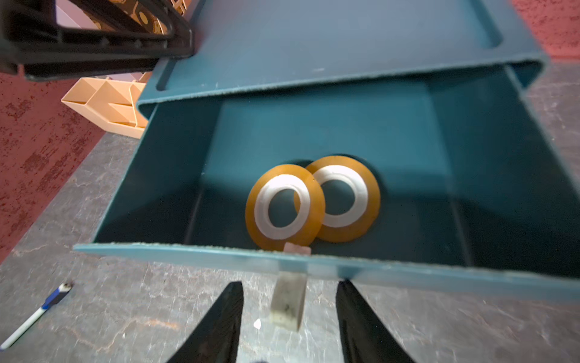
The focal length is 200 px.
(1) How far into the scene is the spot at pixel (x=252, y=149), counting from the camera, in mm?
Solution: 163
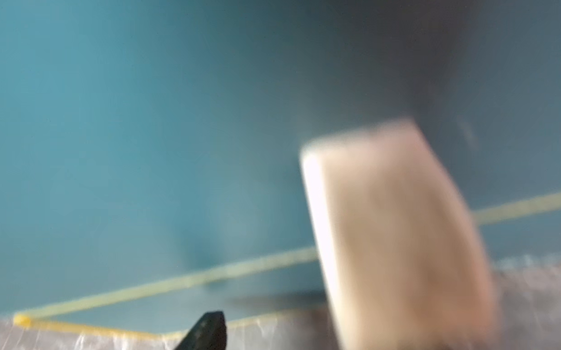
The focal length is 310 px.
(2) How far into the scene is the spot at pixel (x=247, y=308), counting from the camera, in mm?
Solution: 128
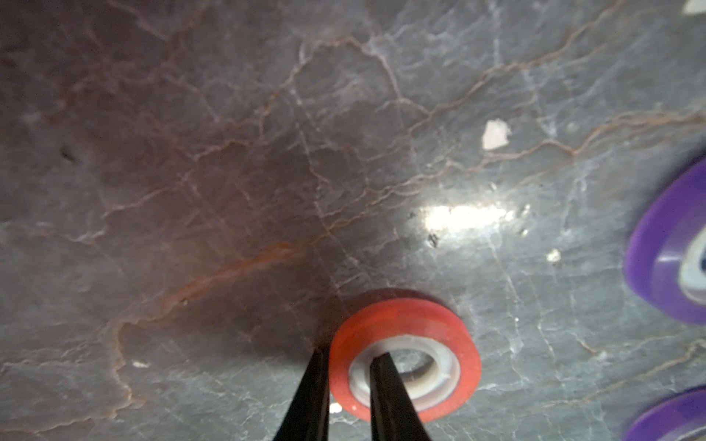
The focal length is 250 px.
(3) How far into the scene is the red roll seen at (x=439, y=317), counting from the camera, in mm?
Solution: 83
